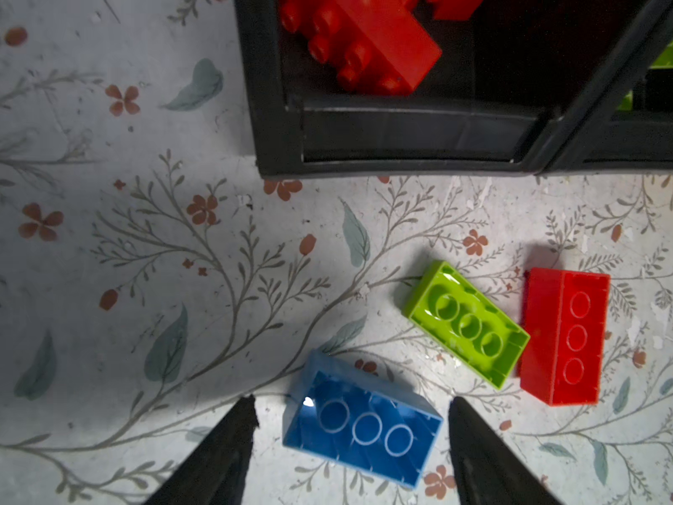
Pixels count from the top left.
(1) Is the separation between the green lego at (449, 309) and the tool tip below 4 centimeters?
Solution: No
(2) For alignment with the red lego at (566, 297), would you move the gripper left or right?
Solution: Right
(3) How far ahead, along the approach direction, is the red lego at (566, 297) from the gripper fingers, in cm? A rough figure will do.
Solution: Approx. 5 centimeters
